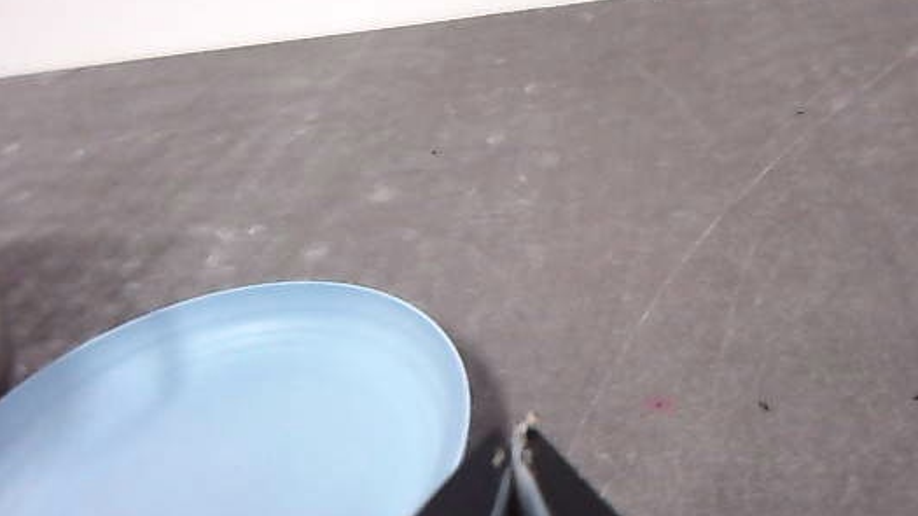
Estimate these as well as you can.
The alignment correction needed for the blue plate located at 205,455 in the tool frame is 0.12 meters to the left and 0.10 meters down.
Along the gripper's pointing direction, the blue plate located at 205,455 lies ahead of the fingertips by 0.15 meters.
